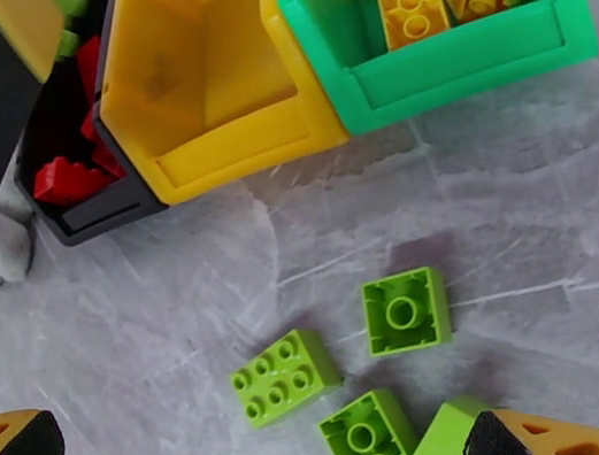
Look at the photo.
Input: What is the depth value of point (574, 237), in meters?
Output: About 0.178 meters.
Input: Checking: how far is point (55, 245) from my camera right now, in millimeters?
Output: About 400 millimeters.
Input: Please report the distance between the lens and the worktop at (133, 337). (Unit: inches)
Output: About 12.4 inches.
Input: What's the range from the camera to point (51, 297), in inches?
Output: About 15.4 inches.
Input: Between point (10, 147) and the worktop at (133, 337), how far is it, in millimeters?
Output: About 229 millimeters.
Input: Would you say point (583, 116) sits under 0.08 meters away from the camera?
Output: No.
